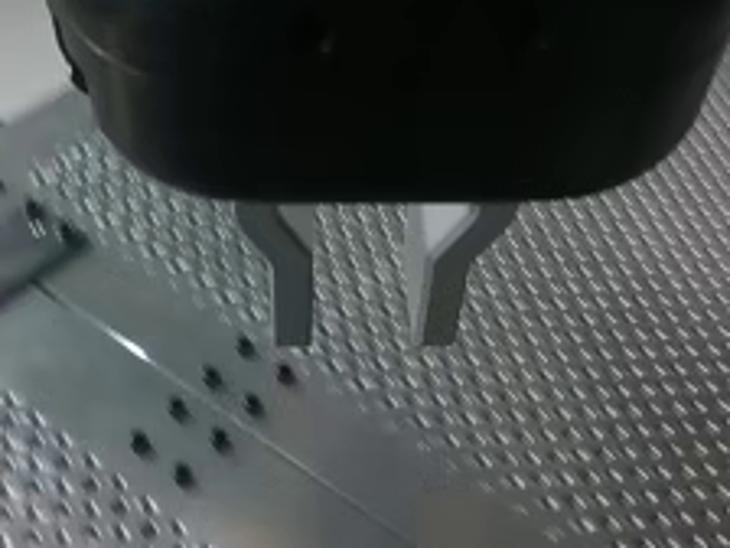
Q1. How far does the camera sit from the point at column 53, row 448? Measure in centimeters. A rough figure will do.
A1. approximately 51 cm

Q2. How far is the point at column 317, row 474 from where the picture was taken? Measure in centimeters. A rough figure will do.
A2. approximately 52 cm

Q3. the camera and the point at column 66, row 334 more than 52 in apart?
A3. no

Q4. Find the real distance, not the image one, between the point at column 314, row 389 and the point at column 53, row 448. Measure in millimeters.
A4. approximately 148 mm

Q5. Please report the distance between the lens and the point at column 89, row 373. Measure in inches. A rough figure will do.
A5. approximately 21 in

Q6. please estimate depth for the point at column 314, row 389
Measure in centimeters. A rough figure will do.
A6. approximately 56 cm

